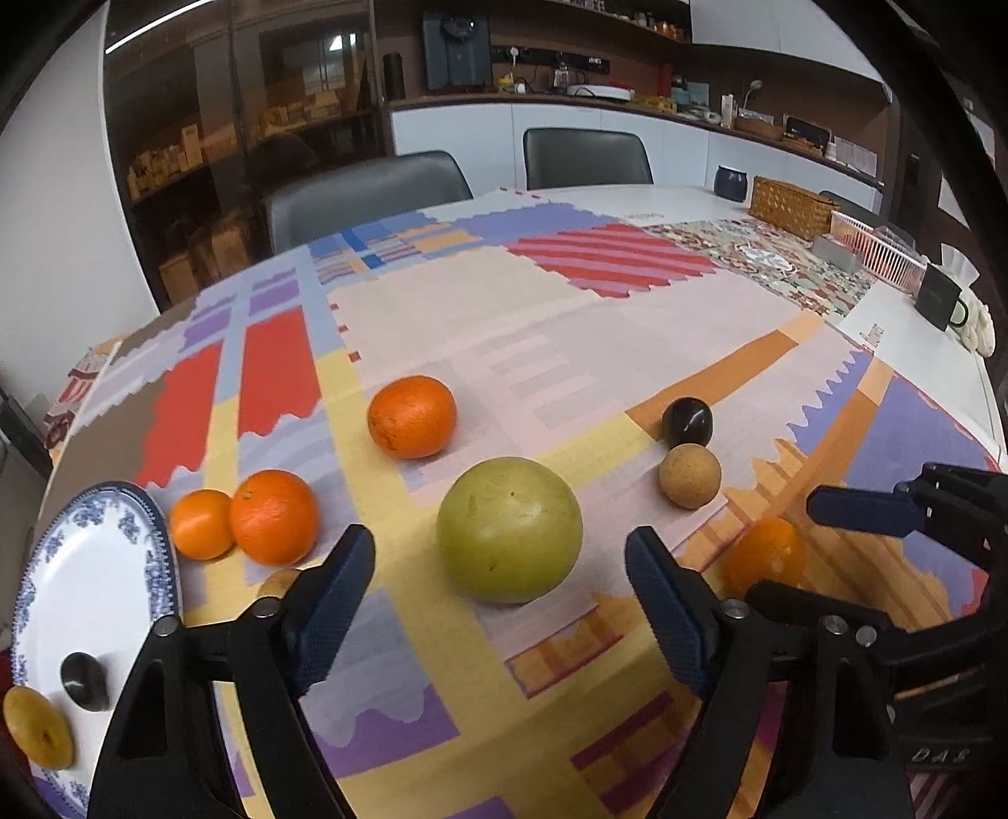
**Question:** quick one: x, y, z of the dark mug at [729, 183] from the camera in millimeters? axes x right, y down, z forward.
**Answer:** [564, -601, 684]

